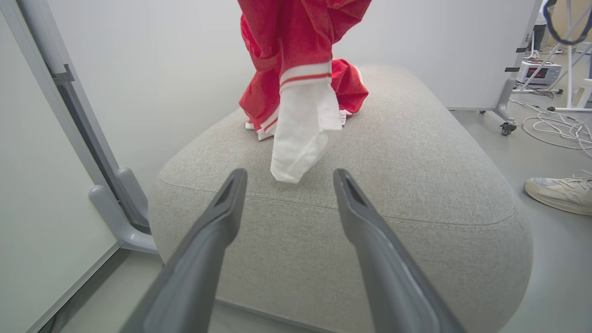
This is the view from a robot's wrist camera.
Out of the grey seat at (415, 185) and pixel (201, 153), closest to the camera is the grey seat at (415, 185).
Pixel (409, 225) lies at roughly 24.3 cm from the camera.
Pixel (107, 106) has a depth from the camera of 52.2 cm.
